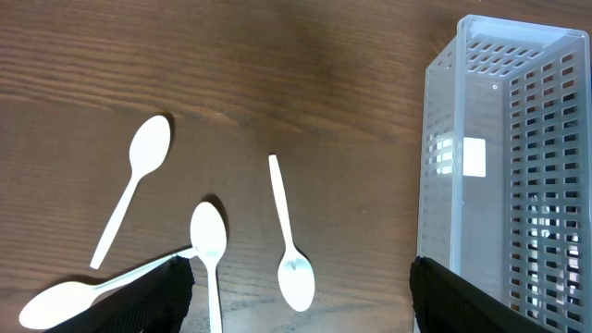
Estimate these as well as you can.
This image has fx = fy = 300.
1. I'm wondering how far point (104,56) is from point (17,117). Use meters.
0.108 m
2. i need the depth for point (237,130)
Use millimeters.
333 mm
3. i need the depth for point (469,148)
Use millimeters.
354 mm
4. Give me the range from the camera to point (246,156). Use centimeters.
33.1 cm
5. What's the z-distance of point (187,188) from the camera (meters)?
0.321 m
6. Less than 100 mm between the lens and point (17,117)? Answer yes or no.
no
